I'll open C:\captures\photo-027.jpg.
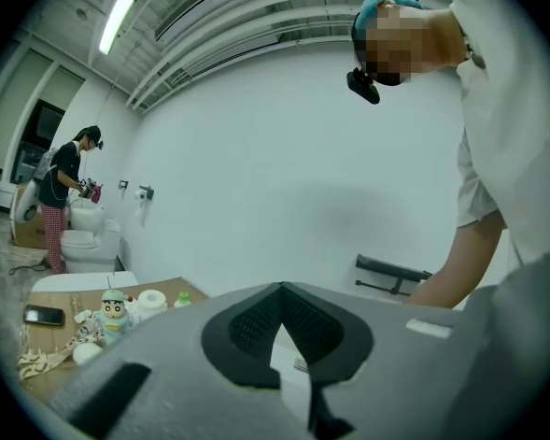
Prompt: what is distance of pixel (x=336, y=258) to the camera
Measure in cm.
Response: Pixel (x=336, y=258) appears at a camera distance of 50.3 cm.

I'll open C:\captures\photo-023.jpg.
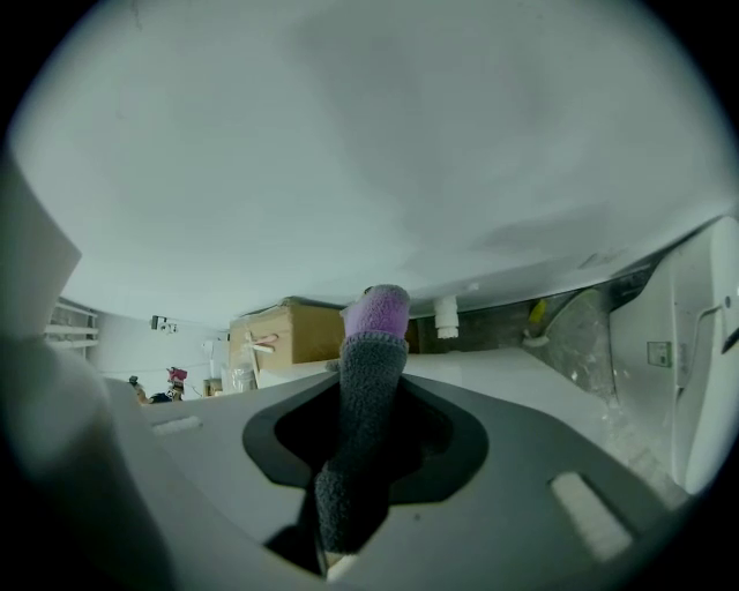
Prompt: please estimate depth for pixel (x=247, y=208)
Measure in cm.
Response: From the viewpoint of this photo, pixel (x=247, y=208) is 10.4 cm away.

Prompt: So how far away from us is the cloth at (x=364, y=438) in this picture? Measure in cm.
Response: Relative to the camera, the cloth at (x=364, y=438) sits at a depth of 7.5 cm.

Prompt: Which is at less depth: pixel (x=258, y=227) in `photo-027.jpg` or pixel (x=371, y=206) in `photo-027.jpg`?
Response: For pixel (x=258, y=227) in `photo-027.jpg` versus pixel (x=371, y=206) in `photo-027.jpg`, closer to the camera is pixel (x=371, y=206) in `photo-027.jpg`.

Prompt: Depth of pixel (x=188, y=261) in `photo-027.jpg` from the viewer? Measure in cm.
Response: The distance from the camera to pixel (x=188, y=261) in `photo-027.jpg` comes out to 76.1 cm.

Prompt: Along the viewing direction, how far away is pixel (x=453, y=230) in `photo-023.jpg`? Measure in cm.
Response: The distance from the camera to pixel (x=453, y=230) in `photo-023.jpg` comes out to 14.7 cm.

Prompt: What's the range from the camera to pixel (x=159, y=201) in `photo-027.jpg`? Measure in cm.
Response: Seen from the camera, pixel (x=159, y=201) in `photo-027.jpg` lies at a depth of 96.6 cm.

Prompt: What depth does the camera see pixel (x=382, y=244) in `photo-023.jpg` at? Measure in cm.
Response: The z-distance from the camera to pixel (x=382, y=244) in `photo-023.jpg` is 16.8 cm.

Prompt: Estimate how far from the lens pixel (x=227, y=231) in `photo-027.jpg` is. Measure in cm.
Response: The camera sees pixel (x=227, y=231) in `photo-027.jpg` at a depth of 68.4 cm.

